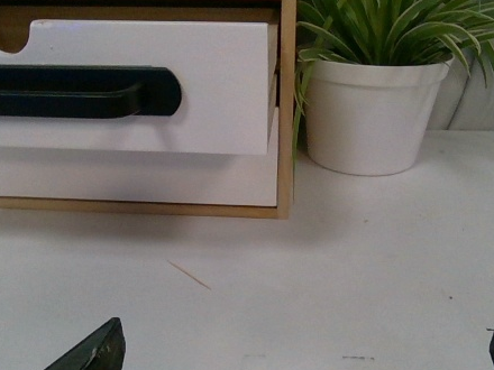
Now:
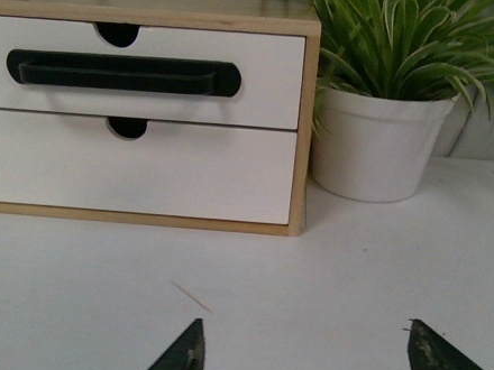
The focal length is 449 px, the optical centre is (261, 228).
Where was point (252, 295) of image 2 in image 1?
[250, 270]
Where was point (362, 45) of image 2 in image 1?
[350, 14]
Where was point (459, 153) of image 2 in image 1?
[458, 124]
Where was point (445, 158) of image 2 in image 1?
[443, 131]
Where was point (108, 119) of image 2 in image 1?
hidden
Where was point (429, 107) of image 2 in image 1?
[423, 71]
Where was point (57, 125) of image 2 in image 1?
hidden
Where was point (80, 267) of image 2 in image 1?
[73, 252]
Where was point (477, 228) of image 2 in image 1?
[480, 194]
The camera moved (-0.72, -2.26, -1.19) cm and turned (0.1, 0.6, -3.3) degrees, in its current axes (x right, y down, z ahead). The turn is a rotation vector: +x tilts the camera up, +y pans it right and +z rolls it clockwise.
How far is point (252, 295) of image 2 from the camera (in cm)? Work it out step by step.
Match in image 1: (250, 270)
Lens distortion: small
Without the rotation = (250, 270) rotated by (-0.1, -0.6, 3.3) degrees = (243, 270)
Shift in y = 270 - 295 = -25 px
Pixels from centre = 270 - 228 = 42 px
Depth = (focal length * move down - pixels from centre * move ahead) / shift = (449 * (-2.26) - 42 * (-1.19)) / (-25) = (-1014.74 - (-49.98)) / (-25) = -964.76 / (-25) = 38.6 cm
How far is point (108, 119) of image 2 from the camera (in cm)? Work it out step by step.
Match in image 1: hidden, so can't triangulate
Depth ~ 42.0 cm
